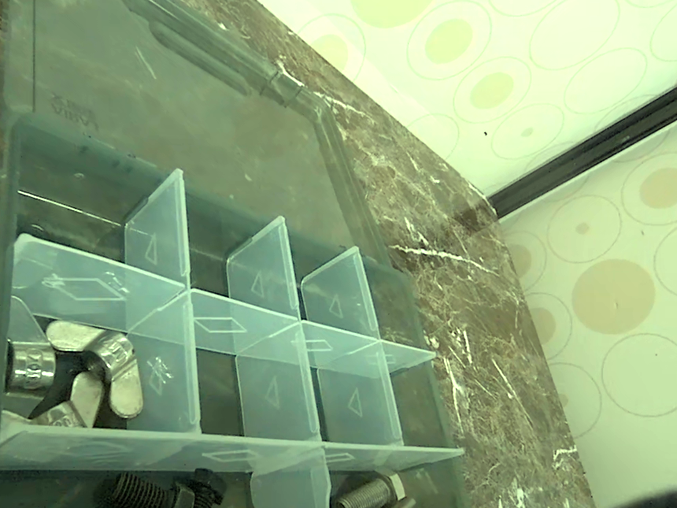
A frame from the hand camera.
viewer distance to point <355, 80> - 70.1cm
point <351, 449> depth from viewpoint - 27.1cm
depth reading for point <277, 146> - 45.7cm
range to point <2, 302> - 17.5cm
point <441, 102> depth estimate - 77.6cm
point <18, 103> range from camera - 27.2cm
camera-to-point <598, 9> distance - 71.0cm
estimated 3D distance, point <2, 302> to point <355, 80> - 58.7cm
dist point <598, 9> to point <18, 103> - 68.6cm
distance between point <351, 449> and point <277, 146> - 26.6cm
